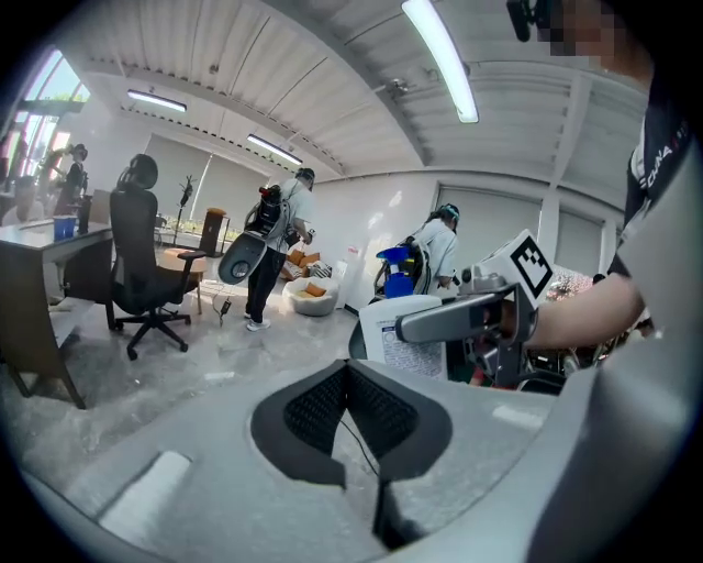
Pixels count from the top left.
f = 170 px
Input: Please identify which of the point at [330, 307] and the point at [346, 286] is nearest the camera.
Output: point at [330, 307]
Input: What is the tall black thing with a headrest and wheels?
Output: It is an office chair.
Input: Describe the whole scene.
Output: A wide fisheye view shows a bright room with a grey floor, white walls and long ceiling lights. Several people are standing around, two of them in light shirts and wearing bulky backpack gear. A desk and a black office chair are on the left, and dark gripper jaws are in the foreground.
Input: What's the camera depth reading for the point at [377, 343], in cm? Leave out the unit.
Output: 14
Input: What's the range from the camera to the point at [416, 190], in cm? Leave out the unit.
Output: 252
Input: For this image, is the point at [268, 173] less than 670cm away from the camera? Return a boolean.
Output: True
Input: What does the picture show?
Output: It shows a gripper's view of a bright indoor room where people wearing backpack gear stand among office furniture.
